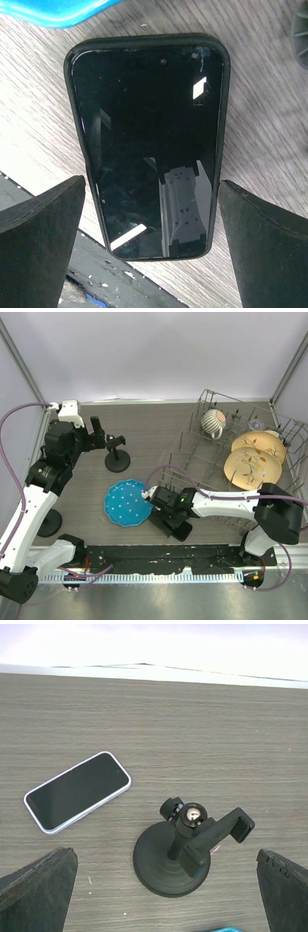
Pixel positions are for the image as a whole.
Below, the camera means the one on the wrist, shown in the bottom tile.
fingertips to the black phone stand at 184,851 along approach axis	0.068 m
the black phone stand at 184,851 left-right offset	0.014 m to the right
